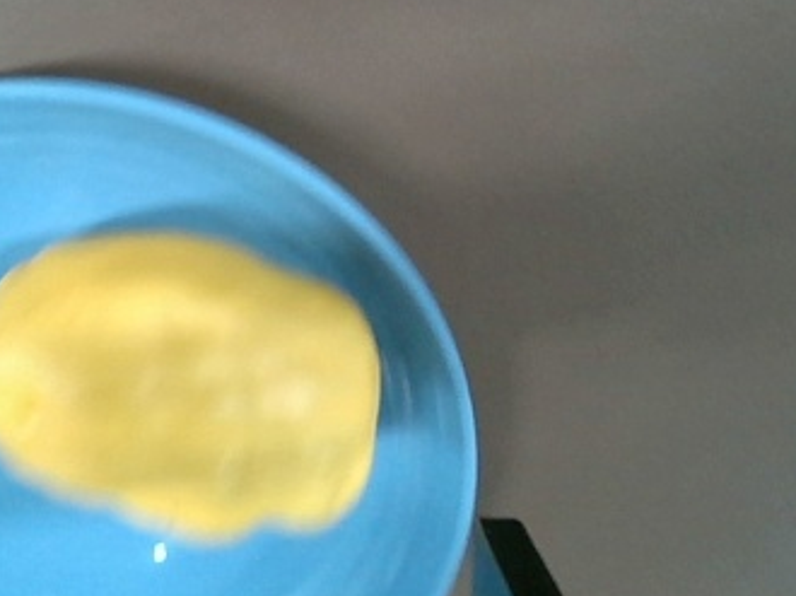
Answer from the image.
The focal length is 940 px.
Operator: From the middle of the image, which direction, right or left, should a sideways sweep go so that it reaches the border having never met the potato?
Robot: right
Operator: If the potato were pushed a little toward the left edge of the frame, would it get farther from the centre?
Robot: yes
